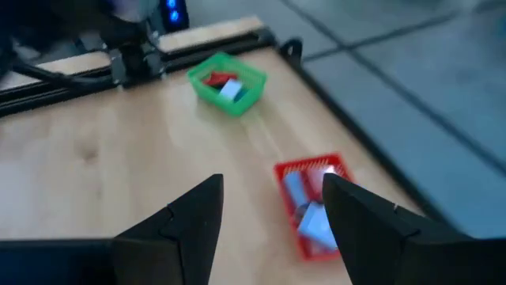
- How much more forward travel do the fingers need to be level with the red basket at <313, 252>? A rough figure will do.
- about 19 centimeters
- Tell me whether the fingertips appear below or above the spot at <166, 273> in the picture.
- above
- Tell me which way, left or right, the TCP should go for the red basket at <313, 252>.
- right
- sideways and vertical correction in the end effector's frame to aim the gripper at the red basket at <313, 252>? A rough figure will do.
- right 7 centimeters, down 22 centimeters
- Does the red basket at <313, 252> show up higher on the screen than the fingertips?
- no
